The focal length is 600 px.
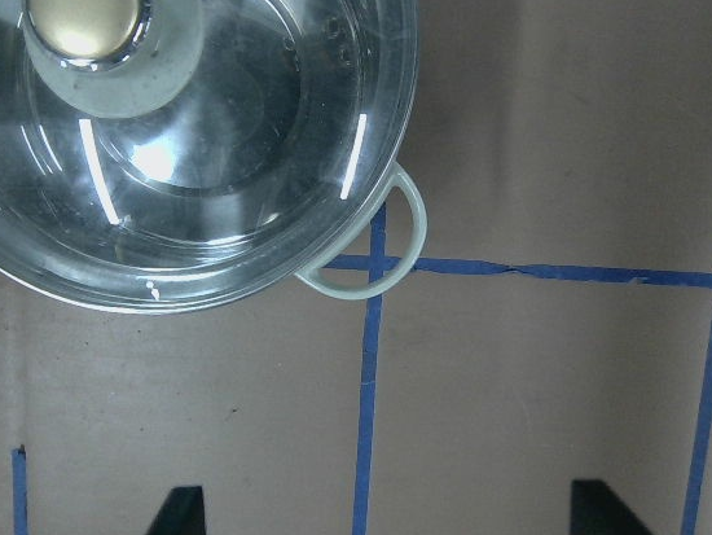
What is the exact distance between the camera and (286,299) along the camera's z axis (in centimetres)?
41.3

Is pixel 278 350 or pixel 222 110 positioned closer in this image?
pixel 222 110

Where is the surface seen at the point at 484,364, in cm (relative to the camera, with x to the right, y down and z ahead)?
(8.9, 6.8, 42.0)

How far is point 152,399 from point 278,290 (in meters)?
0.120

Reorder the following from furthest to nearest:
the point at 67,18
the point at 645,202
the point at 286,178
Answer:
the point at 645,202, the point at 286,178, the point at 67,18

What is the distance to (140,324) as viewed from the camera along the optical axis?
41.4 centimetres

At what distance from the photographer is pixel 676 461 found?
431 millimetres

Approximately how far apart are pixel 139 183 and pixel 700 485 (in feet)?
1.429

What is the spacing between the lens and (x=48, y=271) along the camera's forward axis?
26.9 centimetres

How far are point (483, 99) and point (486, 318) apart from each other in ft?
0.479

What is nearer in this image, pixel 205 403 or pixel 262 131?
pixel 262 131

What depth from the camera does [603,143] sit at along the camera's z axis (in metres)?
0.403

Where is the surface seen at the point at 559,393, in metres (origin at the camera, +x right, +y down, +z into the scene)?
(0.142, 0.088, 0.423)

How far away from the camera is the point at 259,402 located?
0.421m

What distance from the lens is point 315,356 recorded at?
0.418m

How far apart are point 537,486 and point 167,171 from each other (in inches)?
13.08

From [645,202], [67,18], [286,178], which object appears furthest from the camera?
[645,202]

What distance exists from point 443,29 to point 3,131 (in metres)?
0.266

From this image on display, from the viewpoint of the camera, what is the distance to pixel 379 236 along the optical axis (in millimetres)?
408

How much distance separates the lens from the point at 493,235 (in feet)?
1.342

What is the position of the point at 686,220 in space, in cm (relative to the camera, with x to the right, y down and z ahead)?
(22.2, -3.1, 41.0)

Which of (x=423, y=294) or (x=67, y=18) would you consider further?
(x=423, y=294)

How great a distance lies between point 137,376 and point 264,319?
0.099 meters
